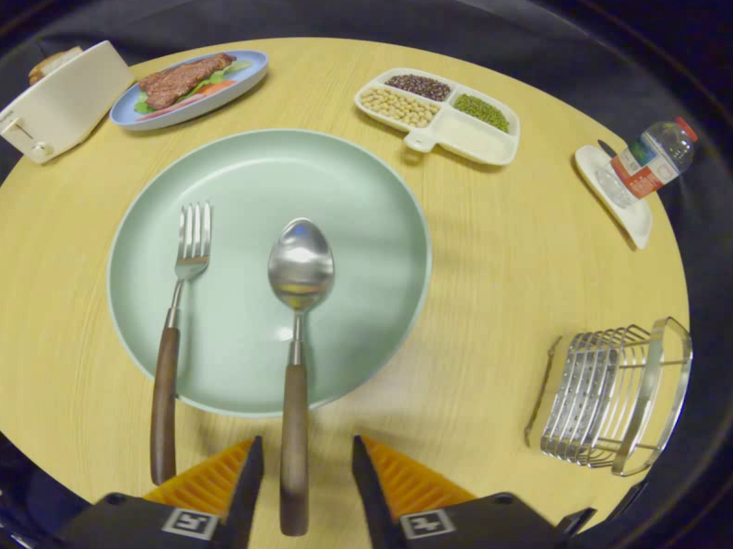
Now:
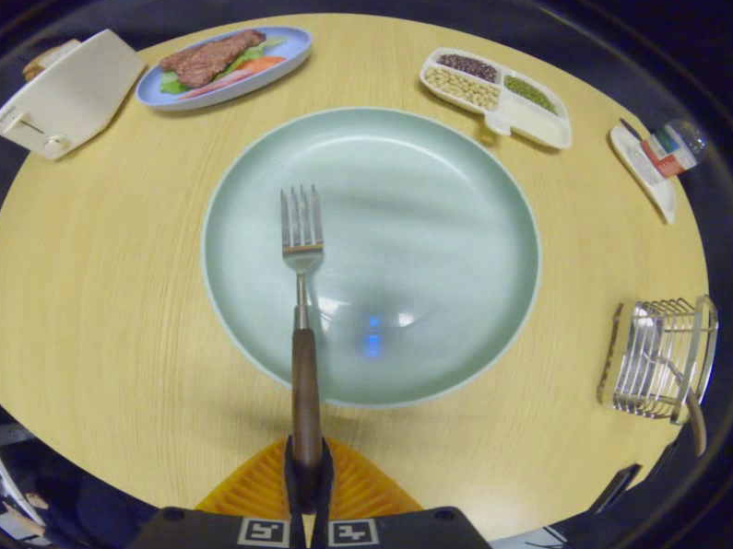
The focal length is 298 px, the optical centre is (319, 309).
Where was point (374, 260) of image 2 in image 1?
[257, 273]
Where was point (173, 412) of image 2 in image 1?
[86, 397]
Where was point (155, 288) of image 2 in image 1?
[87, 287]
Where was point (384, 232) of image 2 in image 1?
[272, 248]
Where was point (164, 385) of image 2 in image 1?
[81, 372]
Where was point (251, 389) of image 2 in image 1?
[143, 384]
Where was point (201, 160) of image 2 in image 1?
[144, 177]
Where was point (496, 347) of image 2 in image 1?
[368, 368]
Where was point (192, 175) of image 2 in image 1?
[134, 190]
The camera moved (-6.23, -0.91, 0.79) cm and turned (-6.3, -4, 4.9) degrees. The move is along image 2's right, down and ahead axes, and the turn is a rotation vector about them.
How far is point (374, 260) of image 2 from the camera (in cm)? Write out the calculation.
In image 1: (257, 273)
Lens distortion: too large to triangulate
Depth ≈ 17.5 cm
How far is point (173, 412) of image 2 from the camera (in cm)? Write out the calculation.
In image 1: (86, 397)
Lens distortion: too large to triangulate
Depth ≈ 18.6 cm
